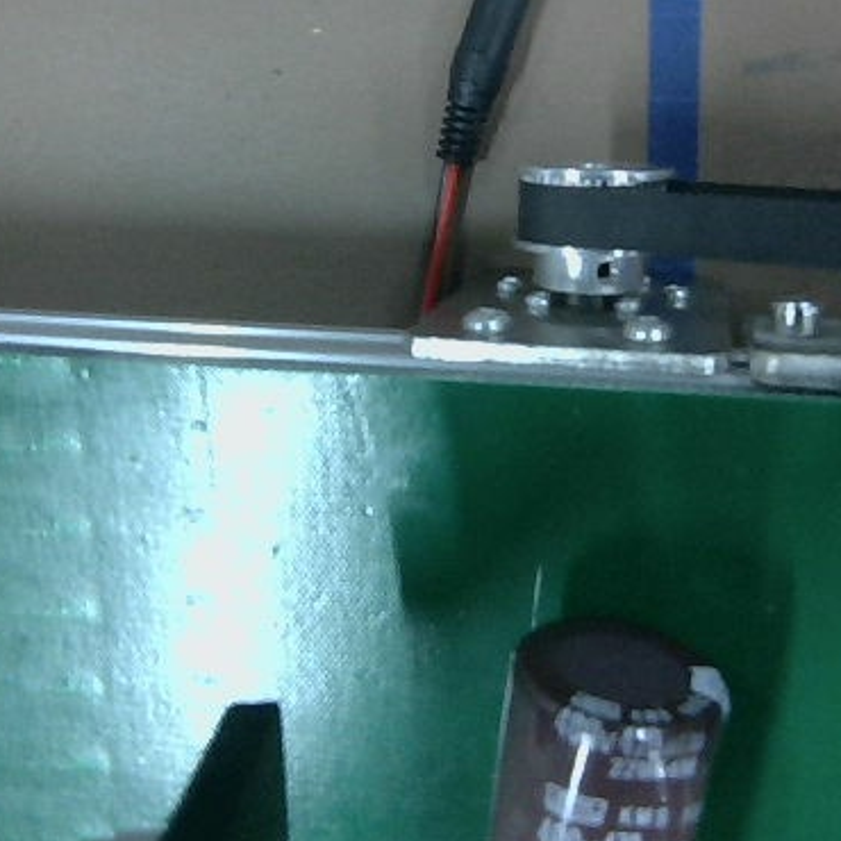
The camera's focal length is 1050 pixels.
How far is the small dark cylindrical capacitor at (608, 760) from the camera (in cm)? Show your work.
Actual size ≈ 2.8 cm
Edges: (504, 748), (707, 772)
Size in pixels = sqrt((707 - 504)^2 + (772 - 748)^2) = 204 px
Depth = focal length * actual size / size in pixels = 1050 * 2.8 / 204 = 14.4 cm
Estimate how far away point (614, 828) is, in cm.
14.1
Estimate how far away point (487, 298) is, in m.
0.185
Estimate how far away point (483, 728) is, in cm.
16.8
